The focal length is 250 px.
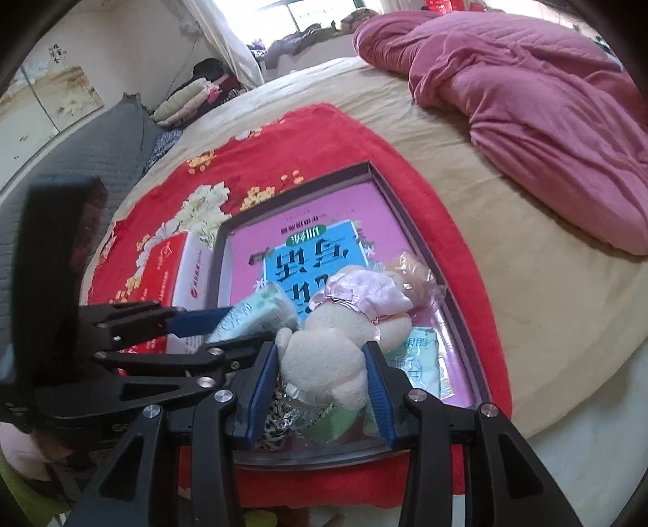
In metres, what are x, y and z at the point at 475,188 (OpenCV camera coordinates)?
(0.191, -0.117, 0.249)

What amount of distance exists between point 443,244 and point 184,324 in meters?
0.228

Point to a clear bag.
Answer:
(413, 272)

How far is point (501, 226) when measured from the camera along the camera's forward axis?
21.4 centimetres

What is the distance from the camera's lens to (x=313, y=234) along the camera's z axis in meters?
0.290

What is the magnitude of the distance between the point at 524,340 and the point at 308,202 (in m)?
0.298

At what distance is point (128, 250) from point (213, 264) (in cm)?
45.5

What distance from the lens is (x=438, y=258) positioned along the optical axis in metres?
0.209

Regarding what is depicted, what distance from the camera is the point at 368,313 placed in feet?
0.409

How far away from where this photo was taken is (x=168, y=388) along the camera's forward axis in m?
0.081

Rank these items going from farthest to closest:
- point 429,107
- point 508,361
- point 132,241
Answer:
point 132,241, point 429,107, point 508,361

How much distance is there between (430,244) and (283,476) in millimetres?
249

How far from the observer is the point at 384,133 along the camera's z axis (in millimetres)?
396

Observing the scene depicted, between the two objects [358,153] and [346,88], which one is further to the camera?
[346,88]

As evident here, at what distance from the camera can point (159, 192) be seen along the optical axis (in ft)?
1.983

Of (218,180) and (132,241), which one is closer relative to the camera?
(218,180)

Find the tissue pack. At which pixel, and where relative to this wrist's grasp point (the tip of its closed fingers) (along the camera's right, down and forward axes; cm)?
(255, 316), offset (-4.1, -1.6, 1.9)

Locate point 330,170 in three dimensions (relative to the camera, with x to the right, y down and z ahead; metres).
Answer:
(0.014, -0.175, 0.360)

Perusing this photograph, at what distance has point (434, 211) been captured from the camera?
0.234 metres

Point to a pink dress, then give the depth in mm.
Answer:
(368, 292), 129 mm
